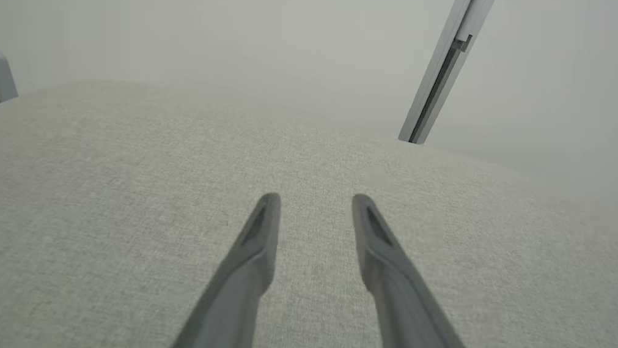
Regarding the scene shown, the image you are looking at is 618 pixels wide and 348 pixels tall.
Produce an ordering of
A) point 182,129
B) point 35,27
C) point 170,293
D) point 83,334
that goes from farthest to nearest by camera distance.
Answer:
point 35,27 → point 182,129 → point 170,293 → point 83,334

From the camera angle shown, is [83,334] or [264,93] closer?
[83,334]

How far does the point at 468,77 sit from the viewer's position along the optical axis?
0.651 metres

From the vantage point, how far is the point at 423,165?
1.187 feet

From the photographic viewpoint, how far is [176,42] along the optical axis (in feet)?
2.190

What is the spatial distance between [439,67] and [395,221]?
0.526 meters

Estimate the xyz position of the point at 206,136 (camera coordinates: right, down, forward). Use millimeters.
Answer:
(-107, -39, 319)

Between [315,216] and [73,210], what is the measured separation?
0.168 meters

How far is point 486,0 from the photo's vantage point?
57.0cm

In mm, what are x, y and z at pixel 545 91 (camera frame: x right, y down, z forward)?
(537, -189, 641)

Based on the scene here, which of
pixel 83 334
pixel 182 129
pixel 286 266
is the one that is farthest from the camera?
pixel 182 129

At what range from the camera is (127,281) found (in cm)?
16.8

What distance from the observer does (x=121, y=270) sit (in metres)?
0.172

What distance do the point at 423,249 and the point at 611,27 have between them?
71.9 centimetres

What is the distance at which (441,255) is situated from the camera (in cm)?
22.7

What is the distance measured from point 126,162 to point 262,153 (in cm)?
11.8

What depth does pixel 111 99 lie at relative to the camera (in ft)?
1.191

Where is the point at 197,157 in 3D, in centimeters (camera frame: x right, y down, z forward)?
(-10.2, -1.5, 27.9)

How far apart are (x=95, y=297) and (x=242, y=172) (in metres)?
0.143

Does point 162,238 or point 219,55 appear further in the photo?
point 219,55

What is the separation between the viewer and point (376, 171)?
320 mm

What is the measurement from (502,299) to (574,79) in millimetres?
684

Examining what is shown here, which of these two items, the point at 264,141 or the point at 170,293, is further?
the point at 264,141
